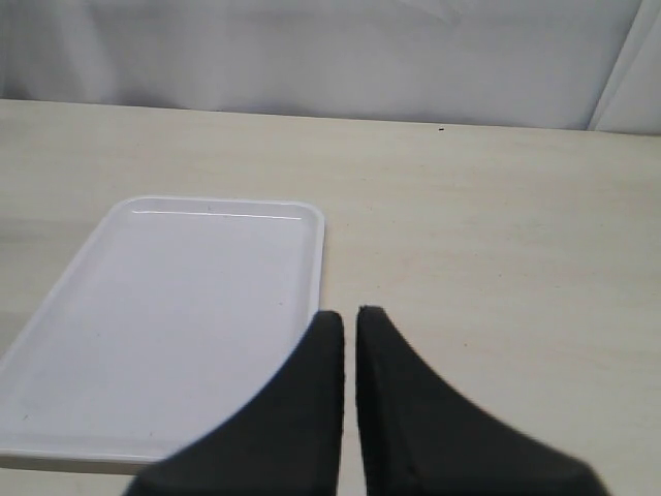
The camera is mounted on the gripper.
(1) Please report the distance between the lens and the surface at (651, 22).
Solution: Approx. 621 millimeters
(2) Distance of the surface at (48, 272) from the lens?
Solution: Approx. 436 millimeters
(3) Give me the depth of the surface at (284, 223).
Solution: Approx. 508 millimeters
